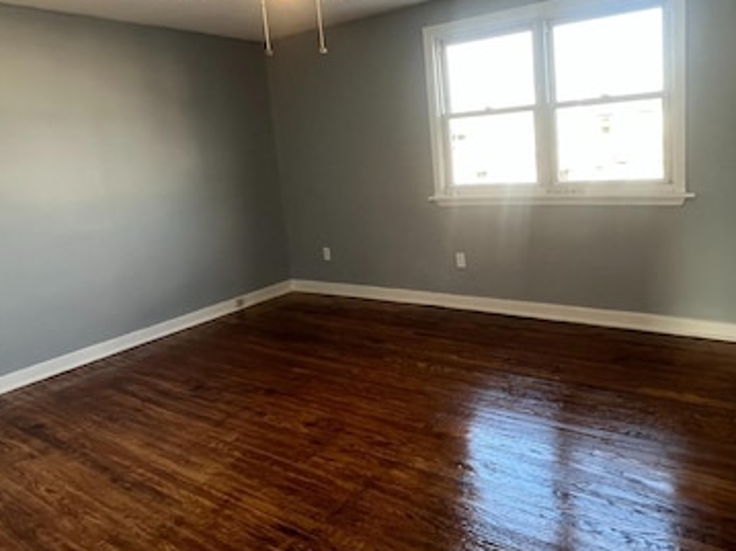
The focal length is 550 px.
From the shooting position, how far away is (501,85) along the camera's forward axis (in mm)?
3842

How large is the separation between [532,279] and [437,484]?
2090 mm

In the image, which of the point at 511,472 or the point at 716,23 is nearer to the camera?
the point at 511,472

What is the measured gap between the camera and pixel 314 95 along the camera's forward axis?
16.3 ft

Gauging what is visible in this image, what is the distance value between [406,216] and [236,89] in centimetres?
193

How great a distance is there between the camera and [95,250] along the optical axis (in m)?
4.33

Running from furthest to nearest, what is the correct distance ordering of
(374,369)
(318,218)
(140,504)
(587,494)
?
(318,218)
(374,369)
(140,504)
(587,494)

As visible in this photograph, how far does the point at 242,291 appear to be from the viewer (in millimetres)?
5334

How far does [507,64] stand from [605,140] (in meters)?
0.93

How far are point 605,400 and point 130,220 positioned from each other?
360 centimetres

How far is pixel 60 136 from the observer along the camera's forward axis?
4068 millimetres

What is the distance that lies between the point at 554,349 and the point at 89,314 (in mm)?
3251

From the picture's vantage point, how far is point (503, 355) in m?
3.47

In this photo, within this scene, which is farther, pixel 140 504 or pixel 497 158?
pixel 497 158

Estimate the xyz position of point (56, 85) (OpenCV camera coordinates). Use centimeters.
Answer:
(-204, -131, 400)

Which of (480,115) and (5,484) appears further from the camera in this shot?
(480,115)

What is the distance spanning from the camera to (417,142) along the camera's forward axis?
4.39 m

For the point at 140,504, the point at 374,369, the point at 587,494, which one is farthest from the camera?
the point at 374,369

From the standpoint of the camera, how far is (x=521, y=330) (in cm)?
384

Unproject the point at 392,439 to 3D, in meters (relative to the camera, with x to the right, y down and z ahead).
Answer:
(0.14, 0.75, 2.71)

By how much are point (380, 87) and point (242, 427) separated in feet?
9.22

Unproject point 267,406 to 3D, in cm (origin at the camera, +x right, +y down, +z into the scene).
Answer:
(-51, 70, 326)

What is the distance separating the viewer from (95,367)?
4261mm
